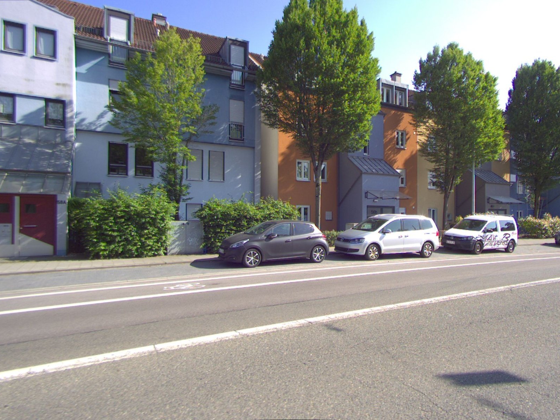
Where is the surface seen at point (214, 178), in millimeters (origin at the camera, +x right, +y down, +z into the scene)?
(-3413, -1572, 18242)

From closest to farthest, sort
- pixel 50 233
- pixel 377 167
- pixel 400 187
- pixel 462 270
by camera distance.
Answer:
1. pixel 462 270
2. pixel 50 233
3. pixel 377 167
4. pixel 400 187

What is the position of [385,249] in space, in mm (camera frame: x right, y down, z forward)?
(4180, 1489, 13509)

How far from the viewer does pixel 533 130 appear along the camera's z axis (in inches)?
965

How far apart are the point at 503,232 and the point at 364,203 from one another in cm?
723

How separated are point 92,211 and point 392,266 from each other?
10.1 metres

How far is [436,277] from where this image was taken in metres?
8.16

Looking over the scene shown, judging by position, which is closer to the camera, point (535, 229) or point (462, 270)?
point (462, 270)

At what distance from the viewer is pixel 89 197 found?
45.7 feet

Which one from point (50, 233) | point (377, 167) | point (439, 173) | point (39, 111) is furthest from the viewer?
point (439, 173)

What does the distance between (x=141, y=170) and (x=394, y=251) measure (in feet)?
48.8

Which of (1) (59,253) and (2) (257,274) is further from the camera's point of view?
(1) (59,253)

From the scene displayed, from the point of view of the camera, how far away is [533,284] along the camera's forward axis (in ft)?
23.1

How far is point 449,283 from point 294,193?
14239 millimetres

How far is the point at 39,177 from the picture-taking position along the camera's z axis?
41.7 ft

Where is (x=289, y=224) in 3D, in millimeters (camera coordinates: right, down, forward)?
(361, 489, 12054)

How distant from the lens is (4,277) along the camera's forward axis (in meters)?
9.23

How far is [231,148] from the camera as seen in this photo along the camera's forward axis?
18642 mm

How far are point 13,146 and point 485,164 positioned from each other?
2989 cm

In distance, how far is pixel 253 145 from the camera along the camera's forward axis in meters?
19.0

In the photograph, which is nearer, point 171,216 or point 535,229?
point 171,216

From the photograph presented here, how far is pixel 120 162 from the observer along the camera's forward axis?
16.5 meters

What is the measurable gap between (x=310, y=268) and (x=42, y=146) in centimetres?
1165
